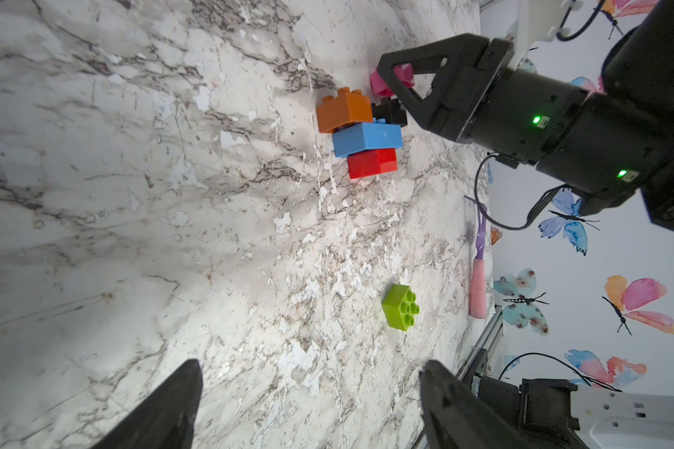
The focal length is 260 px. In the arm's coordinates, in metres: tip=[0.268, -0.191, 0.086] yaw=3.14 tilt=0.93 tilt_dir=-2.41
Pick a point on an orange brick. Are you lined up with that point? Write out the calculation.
Orange brick: at (343, 110)
Spot straight below the gripper: (217, 327)
Gap right in the image ≈ 0.076 m
Gap up in the image ≈ 0.137 m
Image right, in the arm's axes = (cos(yaw), sin(yaw)) = (cos(3.14), sin(3.14)) = (-1.000, 0.002)
Image up, in the arm's axes = (-sin(yaw), cos(yaw)) = (-0.002, -1.000)
Move = gap right × image right + gap up × image up = 0.076 × (-1.000, 0.002) + 0.137 × (-0.002, -1.000) = (-0.076, -0.137) m
Goal = tip + move = (0.268, -0.191) + (-0.076, -0.137) = (0.192, -0.328) m
Distance to move = √((-0.076)² + (-0.137)²) = 0.157 m
Lined up (within 0.02 m)? 0.157 ≥ 0.02, so no
